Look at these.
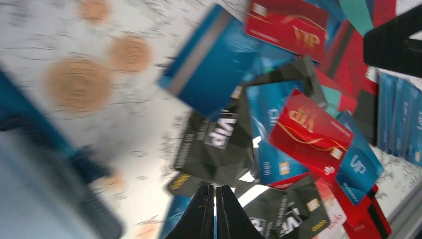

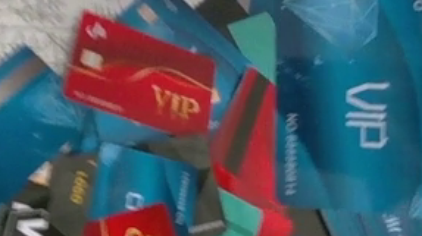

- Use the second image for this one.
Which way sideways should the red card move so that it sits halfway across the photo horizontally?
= right
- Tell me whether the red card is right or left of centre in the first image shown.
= right
